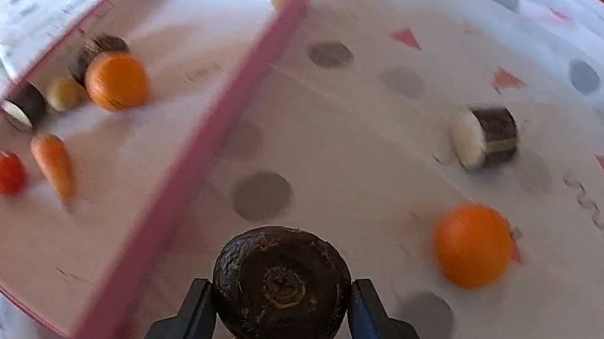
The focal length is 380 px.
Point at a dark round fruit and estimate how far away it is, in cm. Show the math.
Pixel: (281, 299)
Endpoints: (213, 269), (345, 313)
Size in the image = sqrt((345 - 213)**2 + (313 - 269)**2) = 139 px
Physical size ~ 4.2 cm
Depth = focal length * physical size / size in the image = 380 * 4.2 / 139 = 11.5 cm
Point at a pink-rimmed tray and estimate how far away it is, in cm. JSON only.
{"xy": [228, 104], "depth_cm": 20.4}
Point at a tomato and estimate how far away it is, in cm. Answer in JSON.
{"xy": [6, 173], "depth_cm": 19.5}
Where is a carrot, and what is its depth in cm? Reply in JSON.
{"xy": [53, 162], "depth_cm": 19.8}
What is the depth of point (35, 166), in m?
0.220
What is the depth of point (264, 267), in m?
0.109
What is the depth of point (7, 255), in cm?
18.4
